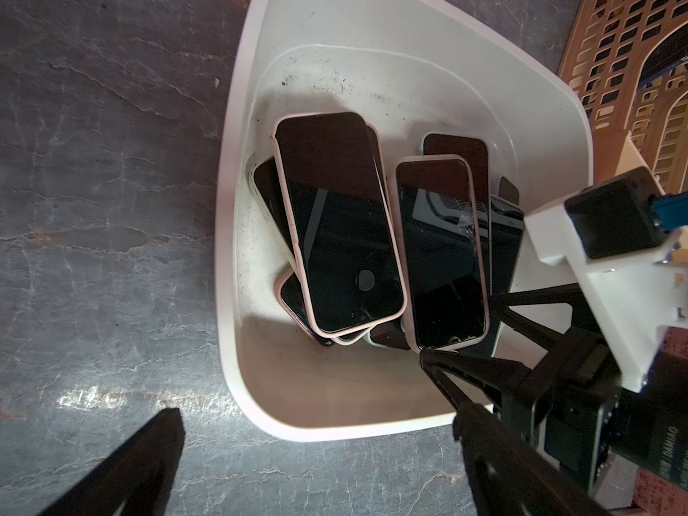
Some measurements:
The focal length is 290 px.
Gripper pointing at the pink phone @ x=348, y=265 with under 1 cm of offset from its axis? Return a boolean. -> false
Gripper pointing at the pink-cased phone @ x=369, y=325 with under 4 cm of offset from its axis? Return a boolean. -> false
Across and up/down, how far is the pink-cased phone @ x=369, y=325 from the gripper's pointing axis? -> right 1.3 in / down 1.8 in
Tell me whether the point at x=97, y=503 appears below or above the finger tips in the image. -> below
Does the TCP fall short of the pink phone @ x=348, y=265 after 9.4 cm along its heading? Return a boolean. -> true
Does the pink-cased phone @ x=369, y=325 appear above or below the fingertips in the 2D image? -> above
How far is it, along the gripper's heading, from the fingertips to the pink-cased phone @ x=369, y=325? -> 4.0 in
